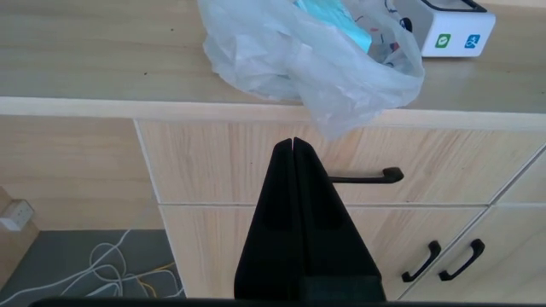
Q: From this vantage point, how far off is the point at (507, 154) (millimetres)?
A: 339 millimetres or so.
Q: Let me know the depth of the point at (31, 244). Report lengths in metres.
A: It's roughly 1.146 metres from the lens.
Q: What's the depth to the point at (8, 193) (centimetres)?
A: Looks like 103.5 centimetres.
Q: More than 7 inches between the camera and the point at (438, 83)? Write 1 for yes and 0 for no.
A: 1
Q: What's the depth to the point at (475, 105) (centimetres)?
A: Maybe 29.7 centimetres.
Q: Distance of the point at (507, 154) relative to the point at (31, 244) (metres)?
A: Approximately 1.589 metres.
